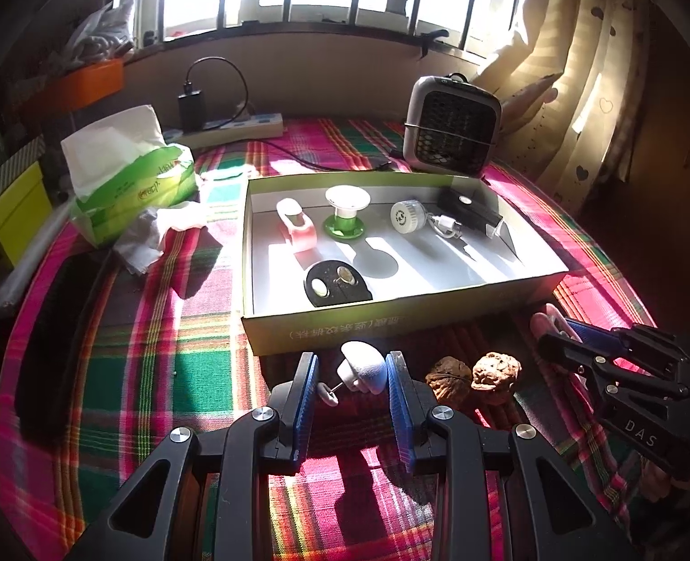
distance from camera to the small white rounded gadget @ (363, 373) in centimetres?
10.4
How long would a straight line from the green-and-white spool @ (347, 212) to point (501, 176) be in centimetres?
34.8
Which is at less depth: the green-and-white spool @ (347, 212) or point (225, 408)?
point (225, 408)
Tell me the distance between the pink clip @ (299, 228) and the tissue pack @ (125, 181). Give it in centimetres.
20.3
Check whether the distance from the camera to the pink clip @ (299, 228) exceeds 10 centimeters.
Yes.
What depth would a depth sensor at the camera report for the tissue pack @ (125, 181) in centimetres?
20.5
